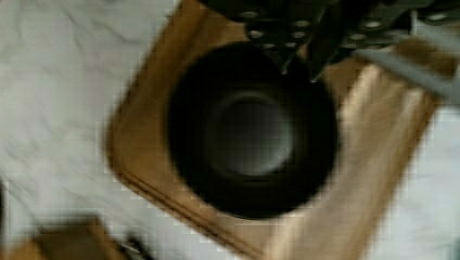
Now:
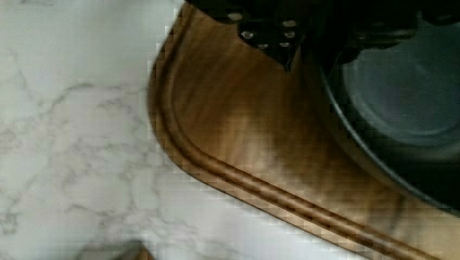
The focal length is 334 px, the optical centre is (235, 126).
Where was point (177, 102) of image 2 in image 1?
[118, 141]
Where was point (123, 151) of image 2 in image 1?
[90, 161]
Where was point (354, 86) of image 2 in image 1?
[208, 145]
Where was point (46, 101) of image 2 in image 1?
[54, 130]
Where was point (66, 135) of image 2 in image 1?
[63, 150]
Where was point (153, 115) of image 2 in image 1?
[104, 147]
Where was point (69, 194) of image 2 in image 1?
[61, 180]
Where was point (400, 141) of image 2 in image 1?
[228, 177]
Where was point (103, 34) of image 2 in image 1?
[88, 97]
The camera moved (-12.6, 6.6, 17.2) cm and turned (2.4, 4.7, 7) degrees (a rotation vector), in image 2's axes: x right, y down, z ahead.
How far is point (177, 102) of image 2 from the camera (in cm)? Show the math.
Match in image 1: (118, 141)
Lens distortion: small
Without the rotation = (118, 141) rotated by (-2.4, -4.7, -7) degrees = (90, 172)
Parallax in x = 90 - 177 = -87 px
Pixels from centre = 90 - 235 = -145 px
Depth = (focal length * move right - pixels from centre * move ahead) / parallax = (334 * (-12.6) - (-145) * 17.2) / (-87) = (-4208.4 - (-2494)) / (-87) = -1714.4 / (-87) = 19.7 cm
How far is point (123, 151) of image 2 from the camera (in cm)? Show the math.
Match in image 1: (90, 161)
Lens distortion: small
Without the rotation = (90, 161) rotated by (-2.4, -4.7, -7) degrees = (62, 197)
Parallax in x = 62 - 123 = -61 px
Pixels from centre = 62 - 235 = -173 px
Depth = (focal length * move right - pixels from centre * move ahead) / parallax = (334 * (-12.6) - (-173) * 17.2) / (-61) = (-4208.4 - (-2975.6)) / (-61) = -1232.8 / (-61) = 20.2 cm
